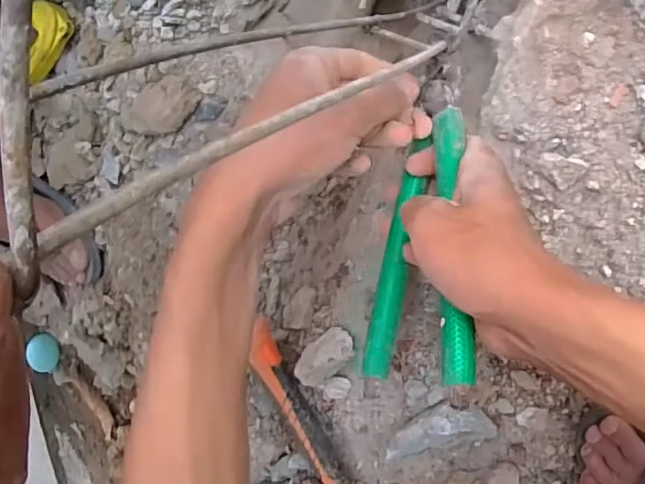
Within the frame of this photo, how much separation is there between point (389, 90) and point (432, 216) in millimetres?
93

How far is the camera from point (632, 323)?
219 mm

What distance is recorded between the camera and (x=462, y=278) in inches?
10.27

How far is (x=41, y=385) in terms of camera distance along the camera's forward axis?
0.914 meters

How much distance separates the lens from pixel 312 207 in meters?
0.572

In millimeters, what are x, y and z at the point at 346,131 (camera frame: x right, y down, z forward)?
(11, -60, 311)

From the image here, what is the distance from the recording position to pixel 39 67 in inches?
21.76

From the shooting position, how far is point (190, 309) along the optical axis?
291 millimetres

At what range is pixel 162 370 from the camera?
0.291m

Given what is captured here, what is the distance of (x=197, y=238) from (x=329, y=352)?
0.239 meters

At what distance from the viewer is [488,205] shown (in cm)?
27.1

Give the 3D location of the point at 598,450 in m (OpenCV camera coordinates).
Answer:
(0.199, 0.152, 0.370)

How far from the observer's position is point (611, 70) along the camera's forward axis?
0.299 m

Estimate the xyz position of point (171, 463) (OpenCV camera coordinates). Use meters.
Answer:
(-0.086, 0.112, 0.288)
